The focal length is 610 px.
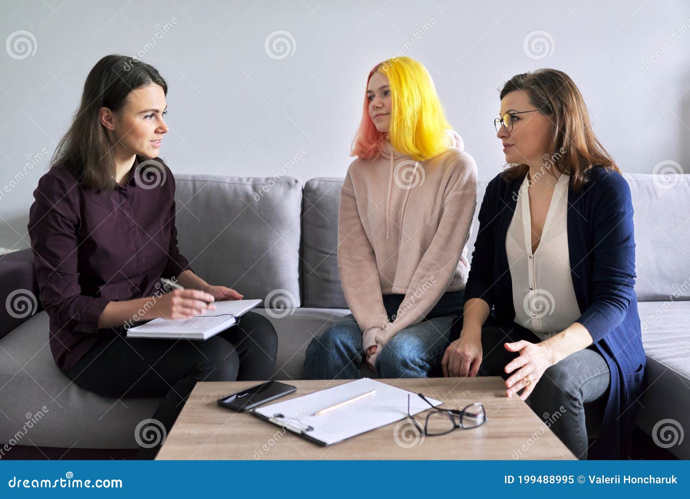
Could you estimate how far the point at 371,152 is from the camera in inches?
74.8

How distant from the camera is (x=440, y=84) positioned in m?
2.51

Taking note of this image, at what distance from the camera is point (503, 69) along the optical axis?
251 cm

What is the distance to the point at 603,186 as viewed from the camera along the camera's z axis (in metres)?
1.50

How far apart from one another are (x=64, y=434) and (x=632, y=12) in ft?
8.42

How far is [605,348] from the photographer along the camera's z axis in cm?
147

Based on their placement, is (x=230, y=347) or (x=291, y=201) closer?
(x=230, y=347)

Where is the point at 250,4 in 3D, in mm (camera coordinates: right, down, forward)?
(-376, -978, 2451)

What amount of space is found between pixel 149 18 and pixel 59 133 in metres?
0.59

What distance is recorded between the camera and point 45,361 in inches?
65.4

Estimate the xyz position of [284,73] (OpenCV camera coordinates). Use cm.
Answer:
(-24, -71, 248)

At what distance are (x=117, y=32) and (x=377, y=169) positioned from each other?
1.30m

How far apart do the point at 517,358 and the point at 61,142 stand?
129 cm

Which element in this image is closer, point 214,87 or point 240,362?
point 240,362

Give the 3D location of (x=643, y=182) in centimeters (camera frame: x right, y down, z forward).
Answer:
(110, -25, 226)

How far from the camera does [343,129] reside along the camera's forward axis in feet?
8.30

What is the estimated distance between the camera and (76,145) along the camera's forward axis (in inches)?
62.4

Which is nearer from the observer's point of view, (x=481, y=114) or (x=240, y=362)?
(x=240, y=362)

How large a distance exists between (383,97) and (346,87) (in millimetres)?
736

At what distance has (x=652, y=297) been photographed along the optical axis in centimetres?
221

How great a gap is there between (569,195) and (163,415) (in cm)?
112
